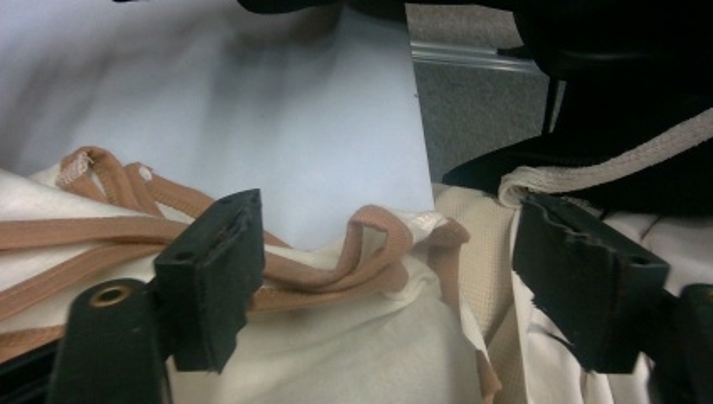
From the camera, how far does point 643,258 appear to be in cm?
6.7

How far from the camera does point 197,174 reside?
16.0 centimetres

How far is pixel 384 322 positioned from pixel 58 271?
9.6cm

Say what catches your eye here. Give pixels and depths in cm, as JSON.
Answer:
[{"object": "cloth", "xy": [353, 354], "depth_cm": 12.0}, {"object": "looped tan strap", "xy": [370, 253], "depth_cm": 13.5}]

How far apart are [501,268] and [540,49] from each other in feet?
0.428

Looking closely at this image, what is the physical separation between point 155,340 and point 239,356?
0.072m

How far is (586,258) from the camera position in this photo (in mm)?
75

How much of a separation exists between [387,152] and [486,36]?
1174 millimetres

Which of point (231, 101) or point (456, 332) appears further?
point (231, 101)

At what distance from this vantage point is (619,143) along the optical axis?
193 millimetres

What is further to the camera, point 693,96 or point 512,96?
point 512,96

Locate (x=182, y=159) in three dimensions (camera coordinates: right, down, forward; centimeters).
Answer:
(-7.8, -2.0, 16.4)

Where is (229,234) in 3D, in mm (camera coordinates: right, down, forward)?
(-27, 7, 76)

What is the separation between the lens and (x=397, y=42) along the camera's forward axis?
21.7 centimetres

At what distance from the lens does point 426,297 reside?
0.128 metres

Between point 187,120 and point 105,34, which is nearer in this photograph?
point 187,120

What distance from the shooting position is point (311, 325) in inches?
5.04

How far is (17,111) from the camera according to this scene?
16.8cm
